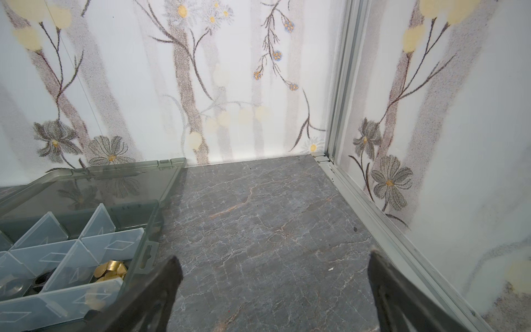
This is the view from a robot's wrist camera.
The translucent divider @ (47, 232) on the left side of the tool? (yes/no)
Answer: Yes
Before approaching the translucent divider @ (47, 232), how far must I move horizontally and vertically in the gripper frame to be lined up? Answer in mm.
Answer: Left 325 mm / down 117 mm.
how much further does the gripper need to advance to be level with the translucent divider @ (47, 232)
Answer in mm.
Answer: Approx. 133 mm.
